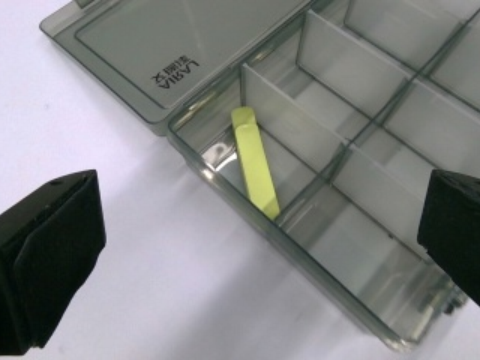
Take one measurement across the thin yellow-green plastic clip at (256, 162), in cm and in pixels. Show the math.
Actual size ~ 1.4 cm
Edge pixels: (242, 166), (266, 160)
Size in the image = sqrt((266 - 242)**2 + (166 - 160)**2) = 25 px
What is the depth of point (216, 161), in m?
0.18
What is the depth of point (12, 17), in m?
0.23
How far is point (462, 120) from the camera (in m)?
0.14
